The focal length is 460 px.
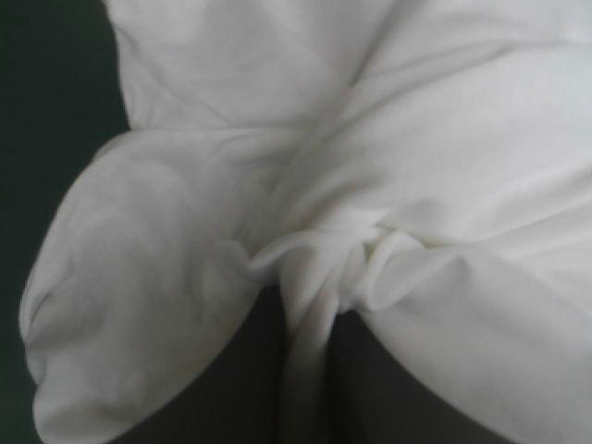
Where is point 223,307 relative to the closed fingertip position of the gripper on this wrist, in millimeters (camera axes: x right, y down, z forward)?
(-21, -3, 1)

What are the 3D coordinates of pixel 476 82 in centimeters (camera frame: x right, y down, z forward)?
(4.7, -3.1, 12.0)

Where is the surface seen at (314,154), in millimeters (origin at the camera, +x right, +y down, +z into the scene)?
(5, -13, 126)

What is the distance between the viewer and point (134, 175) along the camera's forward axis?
0.445 ft

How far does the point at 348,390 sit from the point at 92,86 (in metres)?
0.129

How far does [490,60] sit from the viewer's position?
4.75 inches

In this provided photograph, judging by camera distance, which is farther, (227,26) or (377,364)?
(227,26)

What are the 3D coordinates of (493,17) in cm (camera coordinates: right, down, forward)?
(5.3, -4.9, 12.3)

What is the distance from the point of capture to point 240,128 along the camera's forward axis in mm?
136

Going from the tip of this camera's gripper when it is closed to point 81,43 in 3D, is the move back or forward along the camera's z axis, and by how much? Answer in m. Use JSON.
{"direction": "forward", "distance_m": 0.030}

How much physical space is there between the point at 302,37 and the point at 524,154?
70mm

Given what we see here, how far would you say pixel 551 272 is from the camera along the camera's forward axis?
0.120 m

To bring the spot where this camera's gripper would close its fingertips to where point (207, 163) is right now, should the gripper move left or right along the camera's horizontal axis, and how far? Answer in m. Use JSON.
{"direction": "left", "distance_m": 0.027}

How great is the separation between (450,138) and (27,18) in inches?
5.54

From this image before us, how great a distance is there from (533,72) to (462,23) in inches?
0.88

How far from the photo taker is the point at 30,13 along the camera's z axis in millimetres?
153

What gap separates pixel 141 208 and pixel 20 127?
58 millimetres

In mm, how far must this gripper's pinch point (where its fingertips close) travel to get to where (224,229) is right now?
33

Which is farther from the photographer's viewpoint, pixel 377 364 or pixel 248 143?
pixel 248 143

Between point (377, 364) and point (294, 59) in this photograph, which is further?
point (294, 59)

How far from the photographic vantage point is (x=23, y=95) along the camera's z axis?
0.506 feet

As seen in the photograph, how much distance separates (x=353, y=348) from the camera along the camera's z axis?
0.287 feet

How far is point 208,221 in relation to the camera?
133 mm

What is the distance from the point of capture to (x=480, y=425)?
0.206ft
